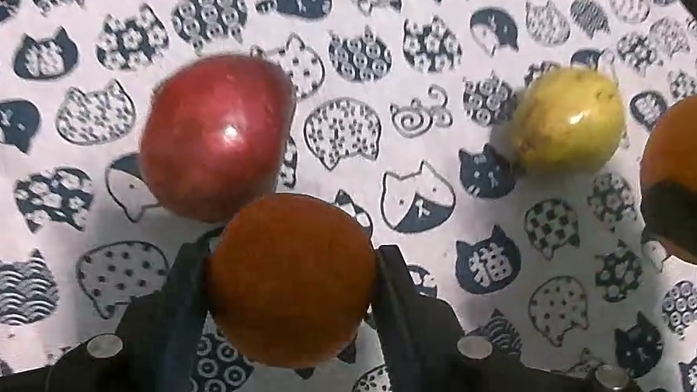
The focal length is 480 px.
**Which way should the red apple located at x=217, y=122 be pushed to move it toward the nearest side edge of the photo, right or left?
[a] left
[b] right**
a

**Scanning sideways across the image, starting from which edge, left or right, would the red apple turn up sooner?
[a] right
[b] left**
b

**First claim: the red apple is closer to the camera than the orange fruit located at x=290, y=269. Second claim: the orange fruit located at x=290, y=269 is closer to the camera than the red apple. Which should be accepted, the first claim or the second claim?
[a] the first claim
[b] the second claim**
b

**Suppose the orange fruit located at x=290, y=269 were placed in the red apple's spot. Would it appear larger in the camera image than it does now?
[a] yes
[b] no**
b

